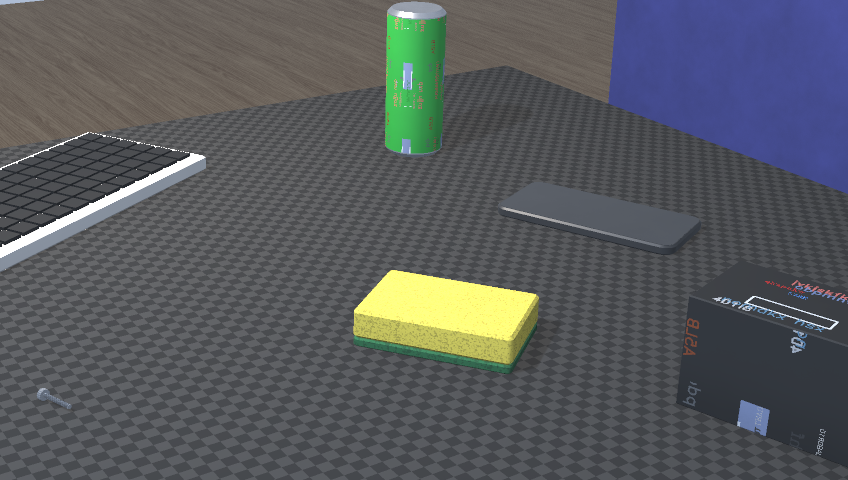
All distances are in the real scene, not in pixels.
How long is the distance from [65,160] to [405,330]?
0.421m

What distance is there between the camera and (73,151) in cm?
109.3

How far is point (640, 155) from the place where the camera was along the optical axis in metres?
1.177

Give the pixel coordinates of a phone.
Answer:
[601,217]

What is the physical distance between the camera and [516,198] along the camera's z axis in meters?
1.042

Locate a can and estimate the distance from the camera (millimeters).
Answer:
(415, 78), 1121 millimeters

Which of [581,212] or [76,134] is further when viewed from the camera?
[76,134]

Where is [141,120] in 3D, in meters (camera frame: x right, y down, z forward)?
(-0.833, -0.353, 3.705)

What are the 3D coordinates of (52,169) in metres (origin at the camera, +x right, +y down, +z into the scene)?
(-0.312, -0.059, 1.054)

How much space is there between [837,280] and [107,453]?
543mm

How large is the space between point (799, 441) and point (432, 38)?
1.757 ft

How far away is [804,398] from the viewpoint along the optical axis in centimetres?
70.1

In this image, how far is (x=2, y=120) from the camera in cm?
366.9

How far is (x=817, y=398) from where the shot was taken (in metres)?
0.696

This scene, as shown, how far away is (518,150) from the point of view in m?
1.180

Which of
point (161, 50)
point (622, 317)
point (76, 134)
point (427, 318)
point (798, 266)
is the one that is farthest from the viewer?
point (161, 50)

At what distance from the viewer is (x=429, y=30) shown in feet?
3.629

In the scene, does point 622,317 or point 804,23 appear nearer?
point 622,317

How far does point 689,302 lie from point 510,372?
123 mm
